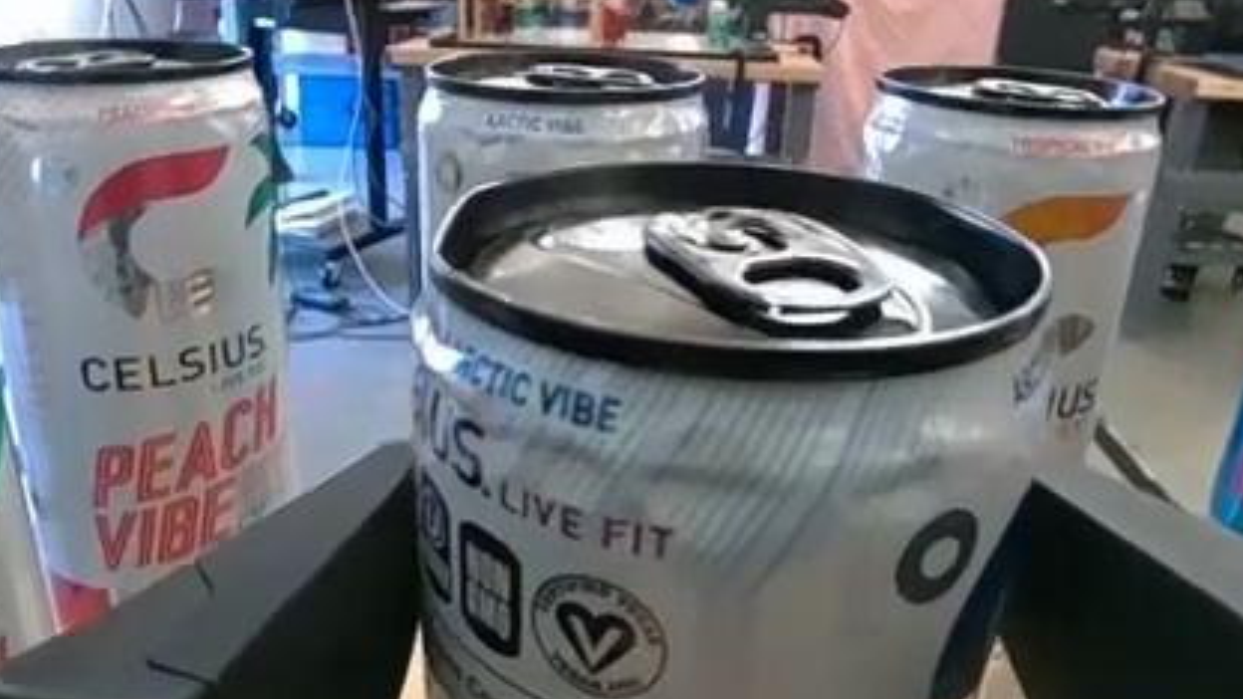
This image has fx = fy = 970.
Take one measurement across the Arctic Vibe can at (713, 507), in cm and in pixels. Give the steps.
True size: about 4.9 cm
Edges: (419, 507), (1014, 507)
Size in the image = 1014 - 419 = 595 px
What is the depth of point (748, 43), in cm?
309.4
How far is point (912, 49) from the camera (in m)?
4.990
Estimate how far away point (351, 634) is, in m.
0.082
